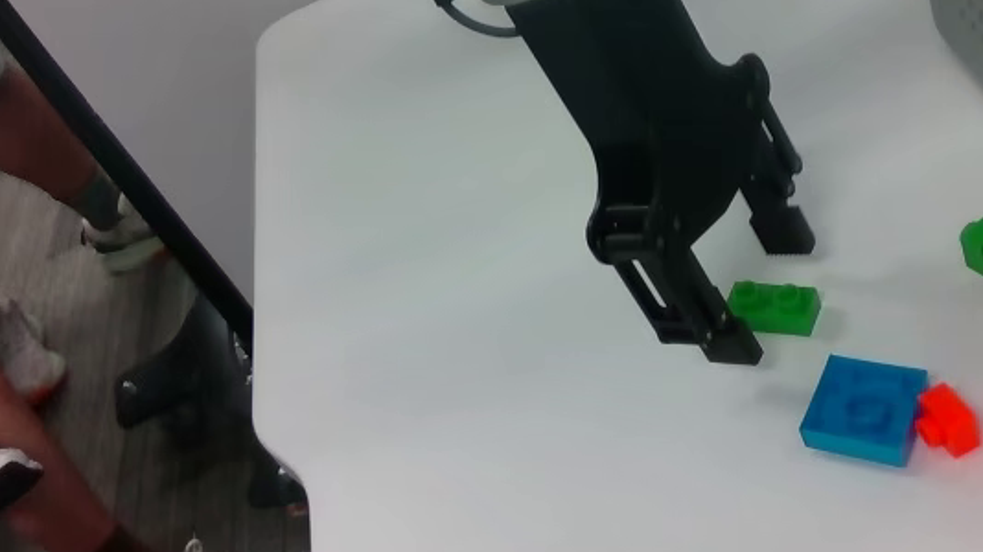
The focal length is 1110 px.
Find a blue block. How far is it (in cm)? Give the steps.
Pixel: (862, 409)
Opposite edges: (815, 397), (913, 419)
Size in pixels = sqrt((913 - 815)**2 + (419 - 397)**2) = 100 px
Physical size ~ 3.1 cm
Depth = focal length * physical size / size in pixels = 1110 * 3.1 / 100 = 34.4 cm
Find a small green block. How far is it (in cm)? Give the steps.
Pixel: (772, 308)
Opposite edges: (771, 331), (775, 285)
Size in pixels = sqrt((775 - 771)**2 + (331 - 285)**2) = 46 px
Physical size ~ 1.6 cm
Depth = focal length * physical size / size in pixels = 1110 * 1.6 / 46 = 38.6 cm
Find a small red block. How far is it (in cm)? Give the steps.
Pixel: (947, 422)
Opposite edges: (927, 443), (965, 405)
Size in pixels = sqrt((965 - 927)**2 + (443 - 405)**2) = 54 px
Physical size ~ 1.6 cm
Depth = focal length * physical size / size in pixels = 1110 * 1.6 / 54 = 32.9 cm
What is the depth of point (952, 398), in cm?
33.7
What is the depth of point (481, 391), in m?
0.434
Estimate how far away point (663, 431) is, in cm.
38.7
